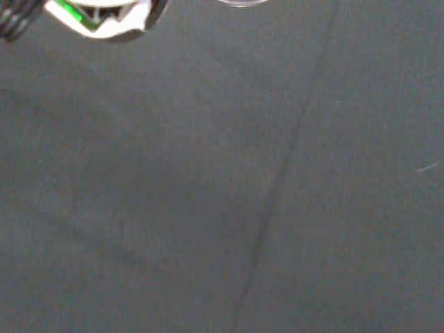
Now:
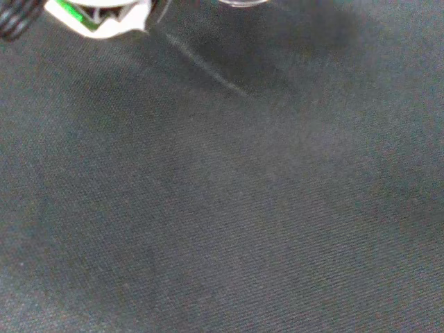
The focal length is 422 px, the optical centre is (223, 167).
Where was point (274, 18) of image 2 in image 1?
[190, 111]
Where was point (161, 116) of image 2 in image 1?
[131, 156]
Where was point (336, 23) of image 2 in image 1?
[221, 117]
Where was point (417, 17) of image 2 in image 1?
[261, 117]
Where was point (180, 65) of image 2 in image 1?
[142, 131]
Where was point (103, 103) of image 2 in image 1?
[104, 147]
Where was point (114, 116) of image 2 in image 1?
[109, 154]
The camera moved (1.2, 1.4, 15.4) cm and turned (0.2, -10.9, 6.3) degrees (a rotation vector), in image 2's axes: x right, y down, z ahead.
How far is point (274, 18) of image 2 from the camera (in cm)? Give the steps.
Same point in image 1: (190, 111)
Lens distortion: small
With the camera's turn undone = (190, 111) rotated by (-0.2, 10.9, -6.3) degrees = (264, 112)
Parallax in y = 112 - 18 = 94 px
Pixels from centre = 112 - 167 = -55 px
Depth = (focal length × move down - pixels from centre × move ahead) / parallax = (422 × 1.4 - (-55) × 15.4) / 94 = (590.8 - (-847)) / 94 = 1437.8 / 94 = 15.3 cm
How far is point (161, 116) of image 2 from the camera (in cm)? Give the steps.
Same point in image 1: (131, 156)
Lens distortion: small
With the camera's turn undone = (131, 156) rotated by (-0.2, 10.9, -6.3) degrees = (212, 163)
Parallax in x = 212 - 161 = 51 px
Pixels from centre = 212 - 223 = -11 px
Depth = (focal length × move right - pixels from centre × move ahead) / parallax = (422 × 1.2 - (-11) × 15.4) / 51 = (506.4 - (-169.4)) / 51 = 675.8 / 51 = 13.3 cm
